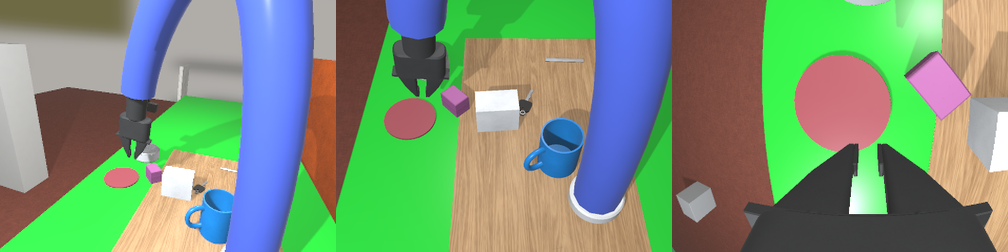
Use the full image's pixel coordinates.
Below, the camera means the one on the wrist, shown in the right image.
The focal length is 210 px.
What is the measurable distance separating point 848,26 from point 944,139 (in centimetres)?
14.6

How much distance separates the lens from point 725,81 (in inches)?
54.34

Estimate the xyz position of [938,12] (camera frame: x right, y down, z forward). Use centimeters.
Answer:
(8.8, -10.2, 15.5)

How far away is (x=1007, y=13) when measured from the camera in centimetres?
13.4

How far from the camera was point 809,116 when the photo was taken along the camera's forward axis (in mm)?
214

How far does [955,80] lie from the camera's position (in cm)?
13.7

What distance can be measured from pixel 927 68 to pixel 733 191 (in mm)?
2001

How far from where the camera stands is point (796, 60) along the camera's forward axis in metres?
0.204

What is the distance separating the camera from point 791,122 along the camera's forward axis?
226 millimetres

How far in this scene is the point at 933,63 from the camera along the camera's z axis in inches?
5.41

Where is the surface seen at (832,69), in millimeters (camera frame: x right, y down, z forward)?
(-8, -53, 193)

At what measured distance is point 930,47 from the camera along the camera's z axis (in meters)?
0.167

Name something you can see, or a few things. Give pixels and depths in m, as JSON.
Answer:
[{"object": "block", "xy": [938, 84], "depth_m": 0.141}, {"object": "coaster", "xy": [842, 102], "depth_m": 0.200}]
